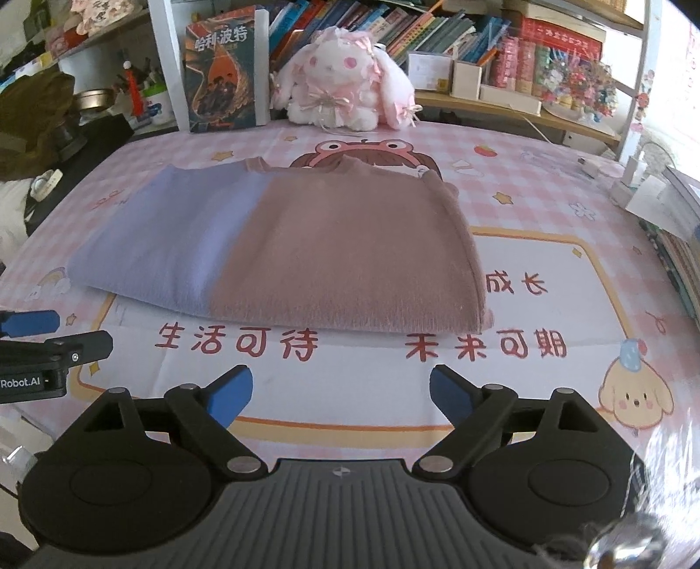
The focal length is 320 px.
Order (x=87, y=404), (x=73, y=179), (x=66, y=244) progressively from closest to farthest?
1. (x=87, y=404)
2. (x=66, y=244)
3. (x=73, y=179)

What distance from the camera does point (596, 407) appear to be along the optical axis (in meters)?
0.17

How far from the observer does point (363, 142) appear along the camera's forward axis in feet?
1.47

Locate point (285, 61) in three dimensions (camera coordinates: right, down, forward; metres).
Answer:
(-0.100, -0.434, 0.501)

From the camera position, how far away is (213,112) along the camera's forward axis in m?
0.50

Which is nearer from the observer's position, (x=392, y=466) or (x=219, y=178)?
(x=392, y=466)

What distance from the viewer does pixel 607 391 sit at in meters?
0.18

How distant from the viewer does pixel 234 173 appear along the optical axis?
1.182ft

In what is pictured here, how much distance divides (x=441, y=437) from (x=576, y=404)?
12.5cm

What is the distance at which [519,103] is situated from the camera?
0.47 metres

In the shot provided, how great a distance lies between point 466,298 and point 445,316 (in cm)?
1.8

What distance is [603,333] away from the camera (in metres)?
0.21

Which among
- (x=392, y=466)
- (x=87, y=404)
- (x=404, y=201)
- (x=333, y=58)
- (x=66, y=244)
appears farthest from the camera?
(x=333, y=58)

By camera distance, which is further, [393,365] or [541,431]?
[393,365]

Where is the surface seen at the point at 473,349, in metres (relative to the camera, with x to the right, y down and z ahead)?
(0.097, 0.042, 0.219)

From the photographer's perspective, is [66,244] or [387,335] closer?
[387,335]

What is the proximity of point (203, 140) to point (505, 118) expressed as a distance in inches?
22.26

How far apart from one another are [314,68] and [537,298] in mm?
441

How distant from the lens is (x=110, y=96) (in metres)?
0.56

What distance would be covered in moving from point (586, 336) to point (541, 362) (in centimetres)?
5.9

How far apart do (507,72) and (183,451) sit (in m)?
0.71

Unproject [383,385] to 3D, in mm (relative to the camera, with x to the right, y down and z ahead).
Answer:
(29, 61, 206)

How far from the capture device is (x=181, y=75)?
0.48m
